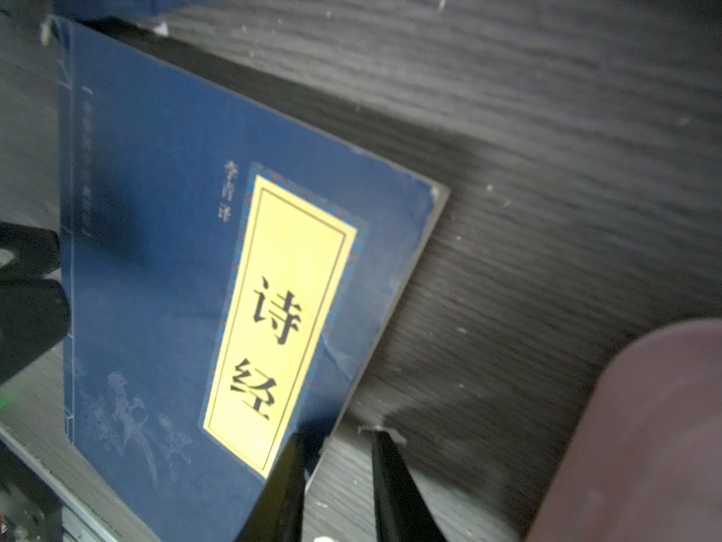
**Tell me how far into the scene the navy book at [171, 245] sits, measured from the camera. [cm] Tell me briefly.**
Relative to the camera, the navy book at [171, 245] sits at a depth of 9.4cm.

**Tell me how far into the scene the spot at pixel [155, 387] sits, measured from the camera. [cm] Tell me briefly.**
Relative to the camera, the spot at pixel [155, 387] sits at a depth of 11.5cm.

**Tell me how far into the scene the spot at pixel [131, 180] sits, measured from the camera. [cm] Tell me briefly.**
Relative to the camera, the spot at pixel [131, 180] sits at a depth of 9.3cm.

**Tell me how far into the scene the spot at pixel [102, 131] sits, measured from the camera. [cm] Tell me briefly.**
Relative to the camera, the spot at pixel [102, 131] sits at a depth of 9.3cm.

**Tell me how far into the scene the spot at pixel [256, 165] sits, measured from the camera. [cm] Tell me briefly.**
Relative to the camera, the spot at pixel [256, 165] sits at a depth of 7.6cm.

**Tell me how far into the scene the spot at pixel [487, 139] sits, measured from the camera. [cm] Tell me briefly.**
Relative to the camera, the spot at pixel [487, 139] sits at a depth of 6.7cm.

